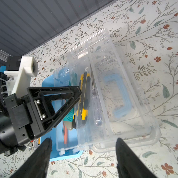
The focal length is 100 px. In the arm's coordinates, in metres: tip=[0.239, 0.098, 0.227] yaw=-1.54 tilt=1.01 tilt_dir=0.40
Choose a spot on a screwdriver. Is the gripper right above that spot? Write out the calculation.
Screwdriver: at (96, 108)
Going straight down, the gripper lands at: (123, 139)
Offset right in the image: about -0.023 m
Offset up in the image: about 0.056 m
Image right, in the arm's axes = (cos(yaw), sin(yaw)) = (cos(-1.54), sin(-1.54)) = (0.031, -1.000)
Image up, in the arm's axes = (-sin(yaw), cos(yaw)) = (1.000, 0.031)
Move = offset right * image right + offset up * image up = -0.023 * (0.031, -1.000) + 0.056 * (1.000, 0.031) = (0.055, 0.025) m
Goal = tip + move = (0.239, 0.098) + (0.055, 0.025) = (0.294, 0.123) m
Distance to move = sqrt(0.055^2 + 0.025^2) = 0.060 m
Lined up (within 0.02 m)? 0.060 >= 0.02, so no
